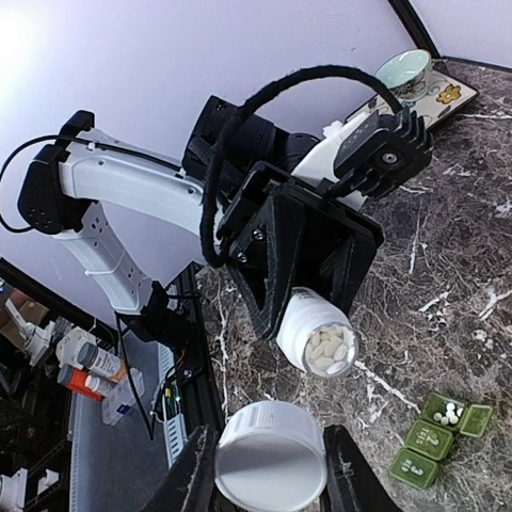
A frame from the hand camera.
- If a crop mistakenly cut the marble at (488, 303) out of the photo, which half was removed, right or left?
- right
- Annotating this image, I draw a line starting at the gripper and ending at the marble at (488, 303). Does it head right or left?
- right
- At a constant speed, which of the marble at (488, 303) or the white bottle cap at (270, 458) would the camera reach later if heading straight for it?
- the marble
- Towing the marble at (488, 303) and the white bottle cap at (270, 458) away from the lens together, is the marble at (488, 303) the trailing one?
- no
